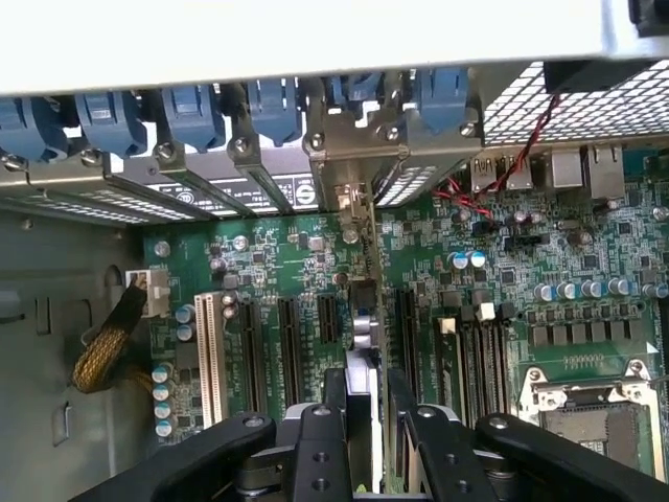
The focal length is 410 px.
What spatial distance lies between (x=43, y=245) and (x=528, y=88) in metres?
0.177

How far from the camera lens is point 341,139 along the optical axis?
11.1 centimetres

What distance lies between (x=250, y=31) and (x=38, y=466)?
0.163 m

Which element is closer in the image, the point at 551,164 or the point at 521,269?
the point at 551,164

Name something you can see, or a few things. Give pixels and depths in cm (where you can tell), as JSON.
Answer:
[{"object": "gpu", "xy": [367, 314]}, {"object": "braided cable", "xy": [105, 356]}, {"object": "CPU socket", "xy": [597, 408], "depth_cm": 21.7}]

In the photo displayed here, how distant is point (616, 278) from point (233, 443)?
219 millimetres

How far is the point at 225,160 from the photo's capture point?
114mm

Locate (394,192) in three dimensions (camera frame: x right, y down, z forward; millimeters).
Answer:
(25, -26, 169)

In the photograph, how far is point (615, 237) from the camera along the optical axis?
0.221m

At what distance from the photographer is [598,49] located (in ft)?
0.231

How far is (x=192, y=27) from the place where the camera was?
6.8 cm

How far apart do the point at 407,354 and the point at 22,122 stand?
7.14 inches

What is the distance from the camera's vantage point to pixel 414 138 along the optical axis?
0.110m

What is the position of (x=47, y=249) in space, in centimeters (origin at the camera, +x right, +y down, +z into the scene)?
(-11.0, -0.2, 15.6)

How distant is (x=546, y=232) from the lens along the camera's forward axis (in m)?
0.221

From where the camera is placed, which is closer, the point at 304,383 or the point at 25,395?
the point at 25,395

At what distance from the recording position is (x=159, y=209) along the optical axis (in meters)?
0.172

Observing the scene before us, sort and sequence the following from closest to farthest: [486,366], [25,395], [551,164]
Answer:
[25,395]
[551,164]
[486,366]
